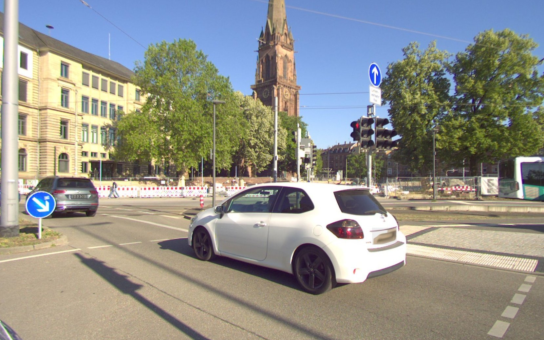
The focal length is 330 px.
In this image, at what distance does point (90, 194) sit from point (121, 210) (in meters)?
5.39

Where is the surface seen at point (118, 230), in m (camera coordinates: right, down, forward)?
(-4.60, 1.77, 9.71)

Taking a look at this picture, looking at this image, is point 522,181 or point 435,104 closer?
point 522,181

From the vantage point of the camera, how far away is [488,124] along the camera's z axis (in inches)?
1659

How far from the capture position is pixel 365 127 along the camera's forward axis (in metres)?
8.34

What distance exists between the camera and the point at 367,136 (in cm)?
839

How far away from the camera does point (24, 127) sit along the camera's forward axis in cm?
4437

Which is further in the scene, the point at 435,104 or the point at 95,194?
the point at 435,104

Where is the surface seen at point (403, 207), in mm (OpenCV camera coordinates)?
(1728, 482, 4307)

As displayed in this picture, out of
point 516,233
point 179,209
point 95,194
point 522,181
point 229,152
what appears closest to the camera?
point 516,233

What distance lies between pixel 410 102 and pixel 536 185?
69.3 ft

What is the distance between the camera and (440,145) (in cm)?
3977

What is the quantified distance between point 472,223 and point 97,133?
5619 centimetres

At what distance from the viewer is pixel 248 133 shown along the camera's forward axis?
165ft

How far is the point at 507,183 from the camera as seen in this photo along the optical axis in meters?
23.5

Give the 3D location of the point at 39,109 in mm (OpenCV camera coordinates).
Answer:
(-32443, -8161, 45337)

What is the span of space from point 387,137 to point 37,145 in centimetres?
5155

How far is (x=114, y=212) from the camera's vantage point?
16.3 meters

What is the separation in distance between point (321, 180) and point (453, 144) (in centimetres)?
4199

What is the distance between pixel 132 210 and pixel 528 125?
147 ft

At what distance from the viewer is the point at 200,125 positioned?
43081 millimetres

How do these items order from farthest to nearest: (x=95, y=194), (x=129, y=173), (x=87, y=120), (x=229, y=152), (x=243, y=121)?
(x=129, y=173) → (x=87, y=120) → (x=243, y=121) → (x=229, y=152) → (x=95, y=194)
